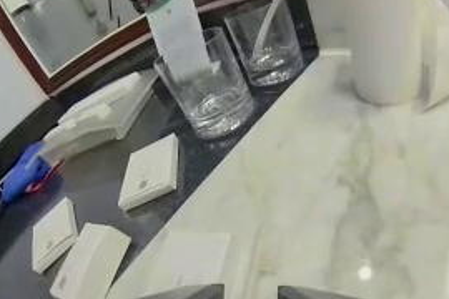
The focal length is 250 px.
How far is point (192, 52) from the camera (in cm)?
21.1
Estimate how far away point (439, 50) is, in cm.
16.1
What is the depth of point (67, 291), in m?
0.14
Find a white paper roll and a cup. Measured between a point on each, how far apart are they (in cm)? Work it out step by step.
White paper roll: at (381, 0), depth ≈ 14.8 cm
Cup: at (215, 100), depth ≈ 24.7 cm
Difference across the image ≈ 14.0 cm
Depth difference = 24.7 − 14.8 = 9.9 cm
Total distance = √(difference across the image² + depth difference²) = √(14.0² + 9.9²) = 17.1 cm
